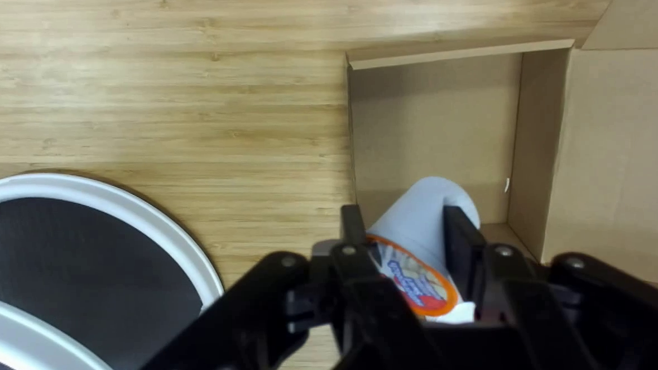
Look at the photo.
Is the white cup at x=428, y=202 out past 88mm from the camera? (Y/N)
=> Y
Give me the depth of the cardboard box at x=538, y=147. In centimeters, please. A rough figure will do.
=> 32
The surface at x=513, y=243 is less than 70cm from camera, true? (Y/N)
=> Y
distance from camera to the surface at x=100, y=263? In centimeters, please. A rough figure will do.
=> 40
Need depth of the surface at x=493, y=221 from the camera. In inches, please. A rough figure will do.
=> 16
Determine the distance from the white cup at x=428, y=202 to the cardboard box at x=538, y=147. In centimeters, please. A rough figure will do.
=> 19
